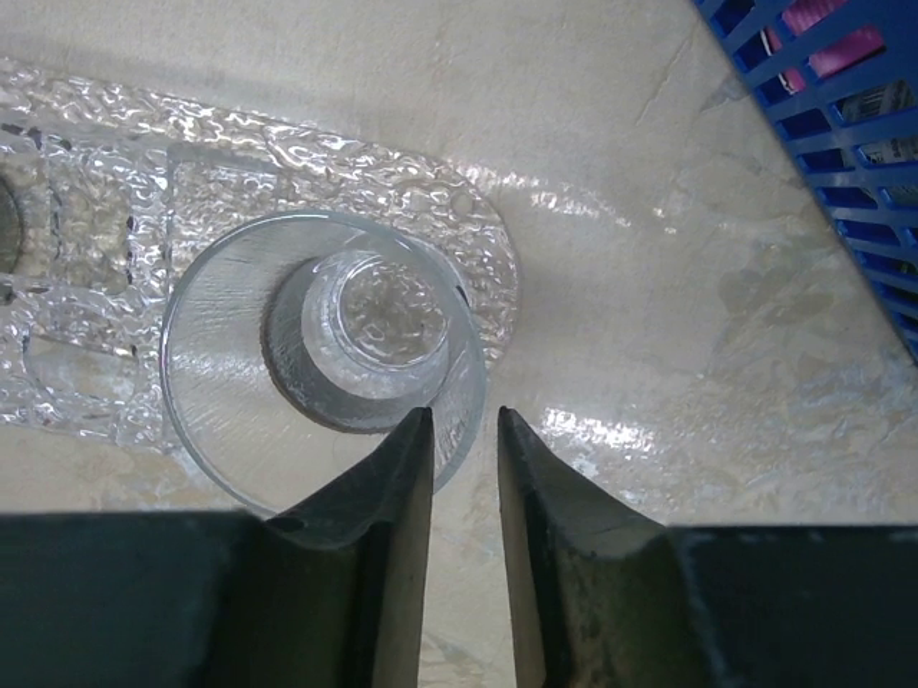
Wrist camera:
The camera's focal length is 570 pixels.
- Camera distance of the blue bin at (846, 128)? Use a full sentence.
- As far as I can tell, the blue bin is 17.0 cm from the camera.
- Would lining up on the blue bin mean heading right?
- yes
